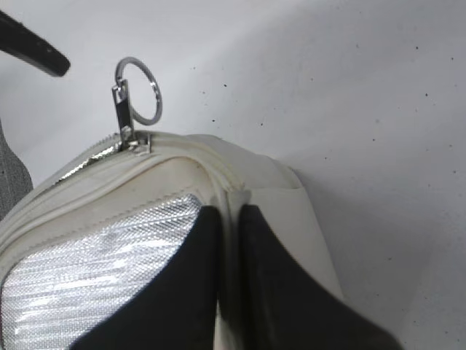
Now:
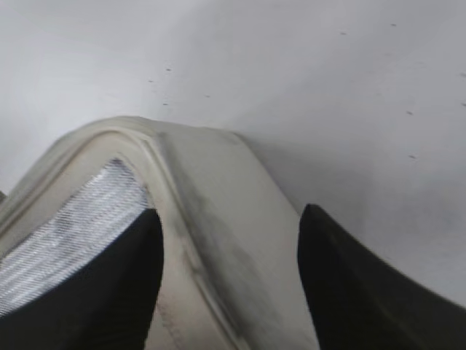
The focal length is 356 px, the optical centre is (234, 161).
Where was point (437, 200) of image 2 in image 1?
out of view
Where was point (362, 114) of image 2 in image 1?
[444, 188]
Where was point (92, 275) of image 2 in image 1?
on the gripper
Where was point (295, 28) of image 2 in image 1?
[389, 73]
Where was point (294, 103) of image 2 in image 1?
[365, 155]
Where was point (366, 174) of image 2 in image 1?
[431, 257]
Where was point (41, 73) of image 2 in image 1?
[97, 50]
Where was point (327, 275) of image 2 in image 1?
on the gripper
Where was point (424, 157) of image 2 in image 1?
out of view
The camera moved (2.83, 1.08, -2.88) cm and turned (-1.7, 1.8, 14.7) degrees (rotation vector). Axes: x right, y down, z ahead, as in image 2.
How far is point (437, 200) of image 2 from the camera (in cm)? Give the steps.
Same point in image 1: out of view, so can't triangulate
Depth ≈ 23.2 cm
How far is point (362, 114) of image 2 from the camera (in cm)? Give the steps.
Same point in image 1: (444, 188)
Lens distortion: small
Corrected for the turn = (444, 188) rotated by (1.7, -1.8, -14.7) degrees = (428, 125)
Shift in x = 428 - 362 = 66 px
Pixels from centre = 428 - 234 = 194 px
Depth = (focal length × move right - pixels from centre × move ahead) / shift = (356 × 2.83 - 194 × (-2.88)) / 66 = (1007.48 - (-558.72)) / 66 = 1566.2 / 66 = 23.7 cm
